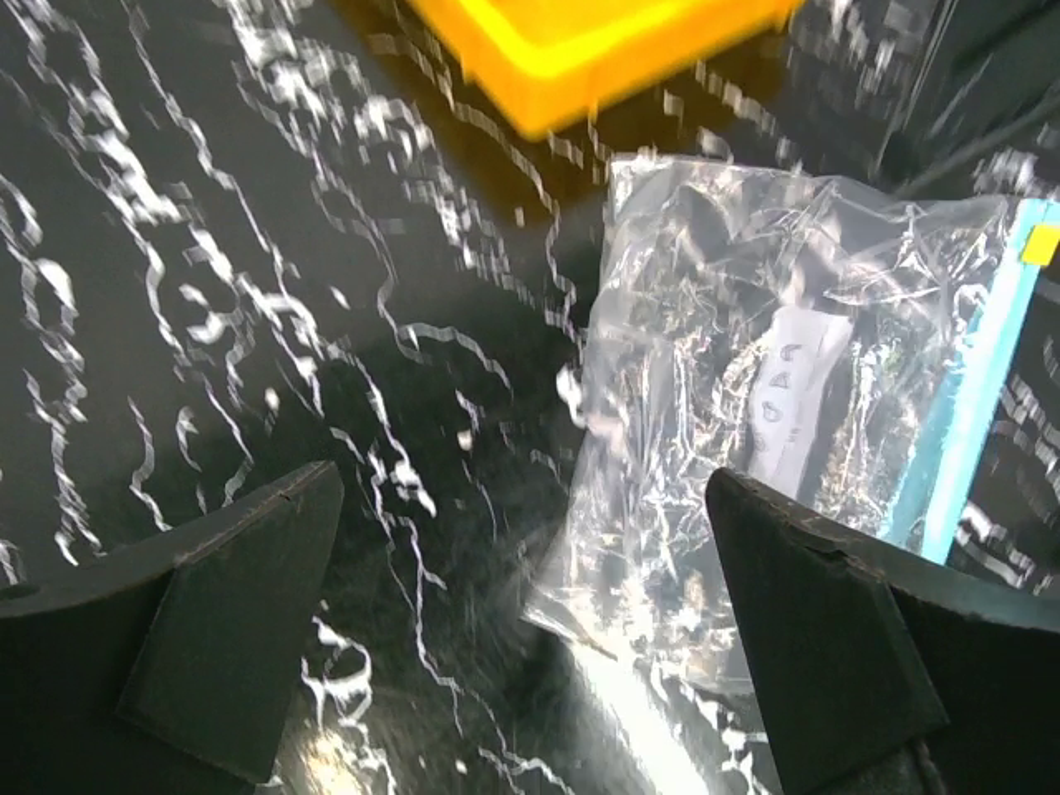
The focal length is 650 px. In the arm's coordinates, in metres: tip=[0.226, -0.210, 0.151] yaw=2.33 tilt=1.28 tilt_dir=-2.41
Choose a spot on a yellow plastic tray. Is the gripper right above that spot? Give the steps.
Yellow plastic tray: pixel (554, 62)
Going straight down, the gripper lands at: (496, 576)
Error right in the image: about 0.017 m
Error up in the image: about 0.225 m
Image right, in the arm's axes = (cos(yaw), sin(yaw)) = (cos(2.33), sin(2.33)) = (-0.688, 0.725)
Image up, in the arm's axes = (-sin(yaw), cos(yaw)) = (-0.725, -0.688)
Move = error right * image right + error up * image up = 0.017 * (-0.688, 0.725) + 0.225 * (-0.725, -0.688) = (-0.175, -0.142) m
Target = tip + move = (0.226, -0.210) + (-0.175, -0.142) = (0.051, -0.352) m
Distance to move = sqrt((-0.175)^2 + (-0.142)^2) = 0.225 m
Lined up (within 0.02 m)? 0.225 >= 0.02, so no
